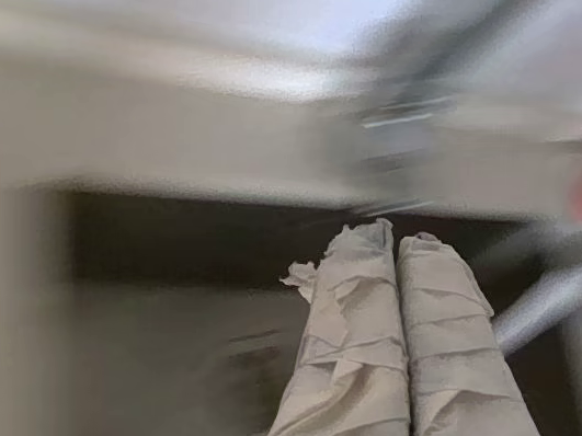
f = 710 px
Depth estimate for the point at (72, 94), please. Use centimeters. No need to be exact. Approximately 54 centimeters
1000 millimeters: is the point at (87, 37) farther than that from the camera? Nope
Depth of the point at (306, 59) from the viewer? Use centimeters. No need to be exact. Approximately 59 centimeters
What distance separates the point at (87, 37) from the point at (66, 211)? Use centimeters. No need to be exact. Approximately 13 centimeters
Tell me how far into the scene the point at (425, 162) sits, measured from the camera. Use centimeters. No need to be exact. Approximately 66 centimeters
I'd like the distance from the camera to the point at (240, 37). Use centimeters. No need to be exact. Approximately 56 centimeters
